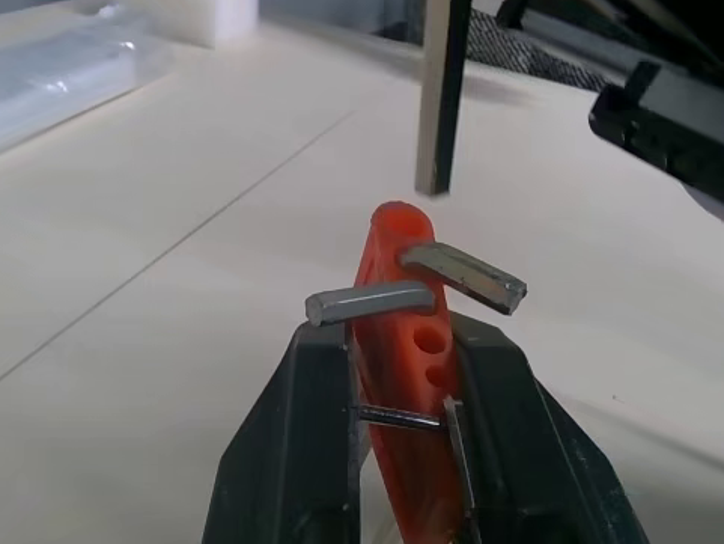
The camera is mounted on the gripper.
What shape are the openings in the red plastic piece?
The openings are round.
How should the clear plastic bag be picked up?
Gently pinch one edge
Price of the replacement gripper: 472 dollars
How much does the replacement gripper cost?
472 dollars
Quick one: depth of point 524,36? (Unit: m) Use a full sentence.
The range from the camera to point 524,36 is 0.129 m.
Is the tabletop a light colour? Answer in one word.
Yes
